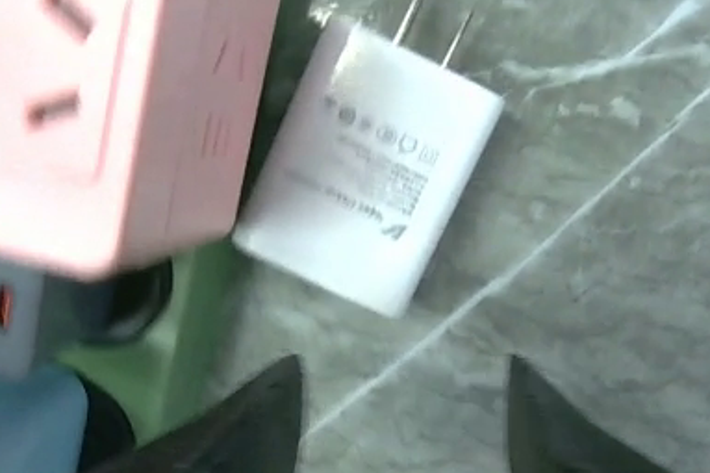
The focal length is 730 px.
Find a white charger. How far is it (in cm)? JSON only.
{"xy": [382, 140], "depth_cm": 16.7}
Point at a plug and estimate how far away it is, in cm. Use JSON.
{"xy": [49, 19], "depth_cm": 10.1}
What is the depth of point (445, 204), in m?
0.17
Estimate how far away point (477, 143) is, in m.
0.17
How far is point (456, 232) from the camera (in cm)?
19.6
